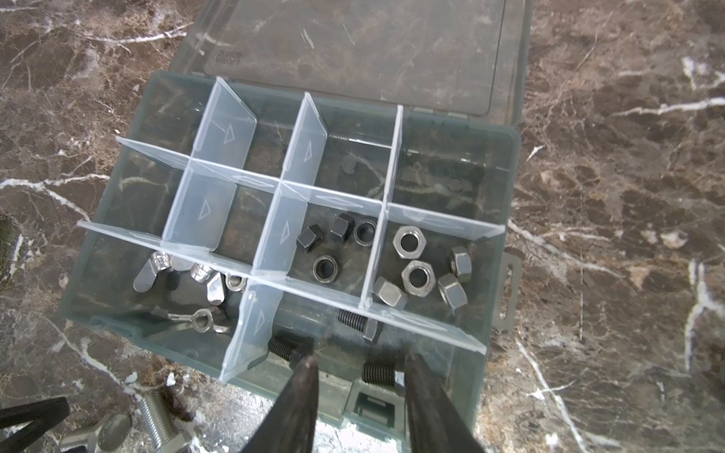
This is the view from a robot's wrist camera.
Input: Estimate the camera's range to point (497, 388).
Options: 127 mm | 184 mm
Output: 184 mm
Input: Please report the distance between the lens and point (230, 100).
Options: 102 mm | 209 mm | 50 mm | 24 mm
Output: 209 mm
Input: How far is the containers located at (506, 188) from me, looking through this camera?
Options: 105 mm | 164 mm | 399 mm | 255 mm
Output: 164 mm
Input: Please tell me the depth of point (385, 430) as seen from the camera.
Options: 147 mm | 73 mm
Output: 147 mm
